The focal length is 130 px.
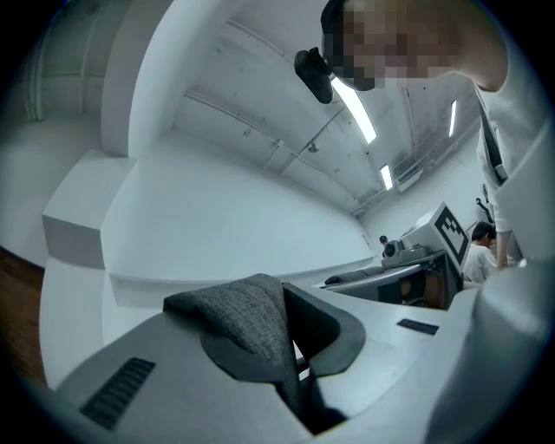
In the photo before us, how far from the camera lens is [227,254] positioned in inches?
33.96

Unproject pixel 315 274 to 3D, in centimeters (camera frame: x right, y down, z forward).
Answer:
(47.2, 67.8, 154.4)

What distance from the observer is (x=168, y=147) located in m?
1.007

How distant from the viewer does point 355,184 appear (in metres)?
3.255

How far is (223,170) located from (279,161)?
1.054m

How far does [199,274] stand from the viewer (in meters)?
0.671

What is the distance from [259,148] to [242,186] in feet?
2.724

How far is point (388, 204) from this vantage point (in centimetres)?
372.7

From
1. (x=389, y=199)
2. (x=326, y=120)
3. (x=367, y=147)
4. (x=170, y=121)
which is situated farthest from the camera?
(x=389, y=199)

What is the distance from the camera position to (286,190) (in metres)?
2.012

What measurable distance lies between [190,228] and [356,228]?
4042mm

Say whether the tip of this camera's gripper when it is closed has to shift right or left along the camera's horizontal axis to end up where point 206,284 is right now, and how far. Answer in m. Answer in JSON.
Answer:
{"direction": "left", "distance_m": 0.475}

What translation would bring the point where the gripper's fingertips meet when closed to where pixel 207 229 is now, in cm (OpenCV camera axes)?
(-50.5, 1.0, 76.2)

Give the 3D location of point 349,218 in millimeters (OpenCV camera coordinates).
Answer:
(2133, -43, 3590)

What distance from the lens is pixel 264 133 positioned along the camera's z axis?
160.6 centimetres

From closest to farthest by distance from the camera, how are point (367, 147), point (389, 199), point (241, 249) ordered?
point (241, 249)
point (367, 147)
point (389, 199)

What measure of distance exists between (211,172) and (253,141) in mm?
866

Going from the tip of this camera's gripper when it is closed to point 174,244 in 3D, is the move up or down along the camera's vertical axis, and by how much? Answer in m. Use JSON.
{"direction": "down", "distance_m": 0.090}

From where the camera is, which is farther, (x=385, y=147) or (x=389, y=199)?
(x=389, y=199)

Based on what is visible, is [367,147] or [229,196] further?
[367,147]

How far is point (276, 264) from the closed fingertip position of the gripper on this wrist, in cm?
101.5

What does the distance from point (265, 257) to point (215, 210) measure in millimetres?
565

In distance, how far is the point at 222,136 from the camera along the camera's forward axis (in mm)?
1520

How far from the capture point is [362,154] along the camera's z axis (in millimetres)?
2472

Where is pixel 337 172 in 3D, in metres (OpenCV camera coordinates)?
(1.387, -1.115, 2.774)

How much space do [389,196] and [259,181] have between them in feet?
15.059

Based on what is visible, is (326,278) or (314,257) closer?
(314,257)
